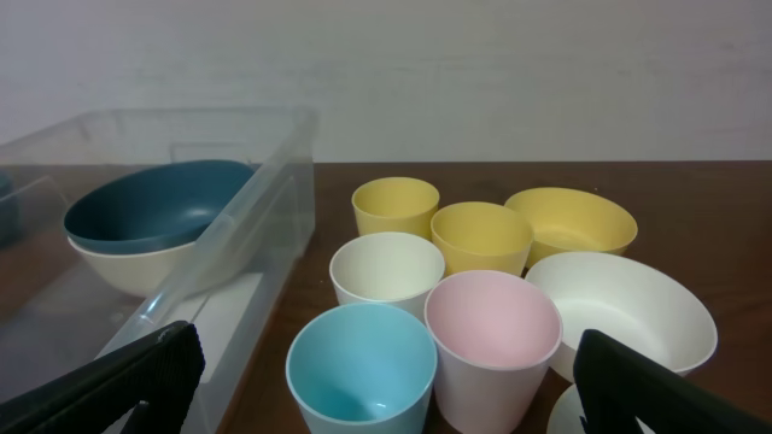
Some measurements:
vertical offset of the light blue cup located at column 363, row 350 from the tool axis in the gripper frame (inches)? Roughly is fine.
For the arm to point straight at the light blue cup located at column 363, row 350, its up/down shift in gripper coordinates is 4 in down.
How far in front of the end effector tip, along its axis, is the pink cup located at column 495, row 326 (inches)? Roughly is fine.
About 5 in.
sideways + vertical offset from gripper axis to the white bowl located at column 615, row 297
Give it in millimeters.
The sideways and vertical offset from the gripper's axis to the white bowl located at column 615, row 297 is 192 mm right and 124 mm down.
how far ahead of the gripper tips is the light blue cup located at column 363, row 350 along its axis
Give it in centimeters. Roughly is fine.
About 11 cm, forward only.
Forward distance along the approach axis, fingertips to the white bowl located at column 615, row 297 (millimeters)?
I'd say 195 mm.
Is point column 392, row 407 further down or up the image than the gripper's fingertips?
Point column 392, row 407 is further down in the image.
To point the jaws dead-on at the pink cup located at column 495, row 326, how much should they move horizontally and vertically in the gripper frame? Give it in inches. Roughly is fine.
The alignment correction needed for the pink cup located at column 495, row 326 in the end effector's frame is 3 in right and 4 in down.
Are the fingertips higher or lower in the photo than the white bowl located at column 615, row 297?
In the photo, the fingertips appear lower than the white bowl located at column 615, row 297.
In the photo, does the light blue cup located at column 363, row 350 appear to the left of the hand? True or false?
True.
